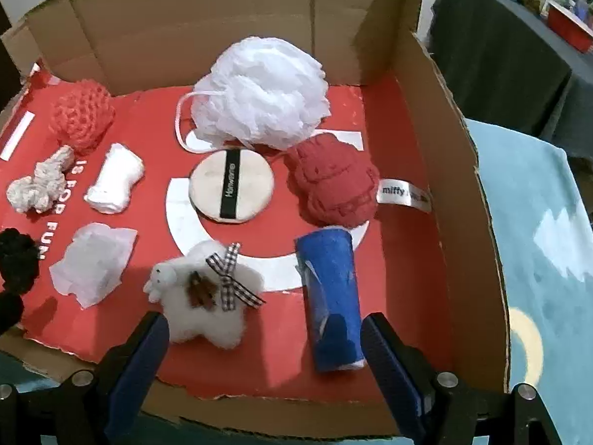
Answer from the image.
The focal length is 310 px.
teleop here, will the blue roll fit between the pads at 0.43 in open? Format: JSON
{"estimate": false}

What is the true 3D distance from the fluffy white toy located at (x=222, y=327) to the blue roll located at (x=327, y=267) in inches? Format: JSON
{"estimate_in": 2.4}

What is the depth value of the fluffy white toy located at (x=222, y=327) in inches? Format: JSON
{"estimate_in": 5.8}

